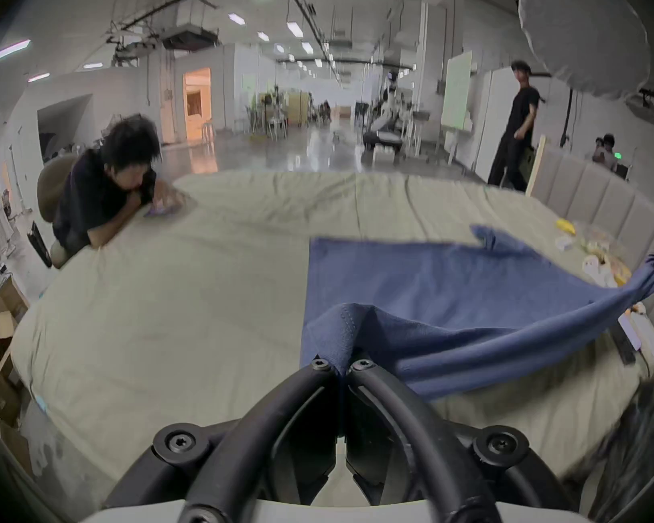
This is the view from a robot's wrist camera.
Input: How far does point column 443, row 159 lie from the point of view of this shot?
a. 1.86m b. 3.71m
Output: b.
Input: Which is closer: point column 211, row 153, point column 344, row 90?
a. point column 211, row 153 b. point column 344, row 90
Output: a.
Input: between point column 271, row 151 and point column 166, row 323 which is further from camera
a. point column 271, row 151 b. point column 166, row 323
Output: a.
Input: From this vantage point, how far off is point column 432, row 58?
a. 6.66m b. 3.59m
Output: b.
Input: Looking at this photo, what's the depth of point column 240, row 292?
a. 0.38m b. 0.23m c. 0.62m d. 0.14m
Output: a.
